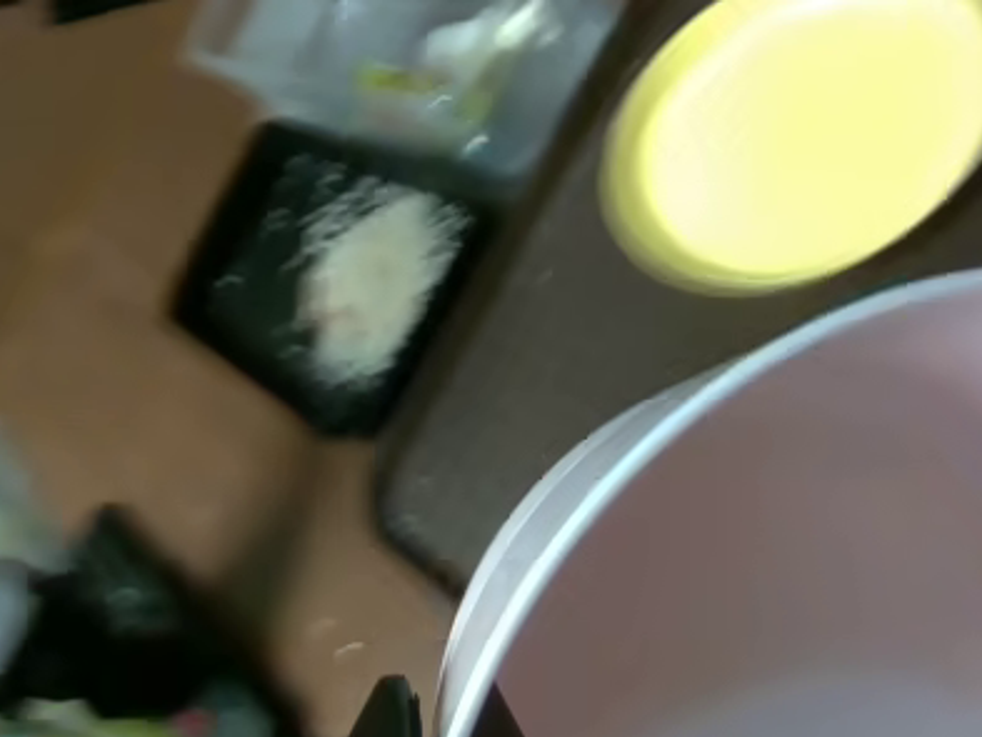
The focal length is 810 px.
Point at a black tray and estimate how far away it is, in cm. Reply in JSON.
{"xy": [236, 308], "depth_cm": 66.9}
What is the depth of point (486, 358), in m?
0.501
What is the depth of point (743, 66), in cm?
43.7
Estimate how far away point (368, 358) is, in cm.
56.1
